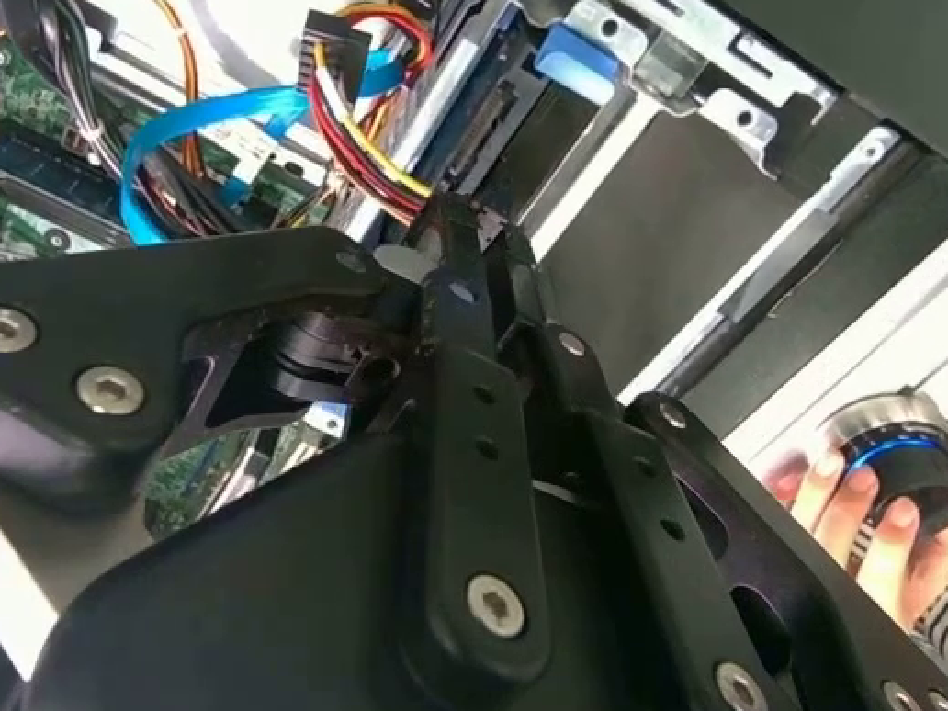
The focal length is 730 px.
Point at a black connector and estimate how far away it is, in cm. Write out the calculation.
Position in the image: (344, 45)
Edge pixels: (301, 49), (363, 63)
Span in pixels = sqrt((363 - 301)**2 + (63 - 49)**2) = 64 px
Real span ~ 1.5 cm
Distance from the camera = focal length * real span / span in pixels = 730 * 1.5 / 64 = 17.1 cm
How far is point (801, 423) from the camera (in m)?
0.409
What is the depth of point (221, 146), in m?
0.286
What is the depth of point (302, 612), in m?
0.062
